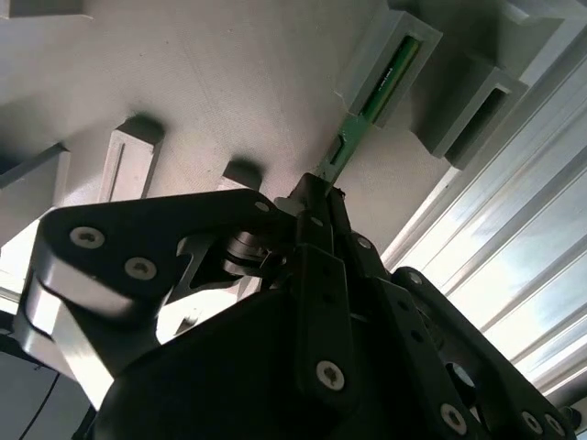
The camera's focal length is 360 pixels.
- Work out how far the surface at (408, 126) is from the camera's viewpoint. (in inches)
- about 6.0 inches
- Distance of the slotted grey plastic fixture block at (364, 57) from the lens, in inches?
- about 5.3 inches
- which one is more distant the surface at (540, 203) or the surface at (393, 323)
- the surface at (540, 203)
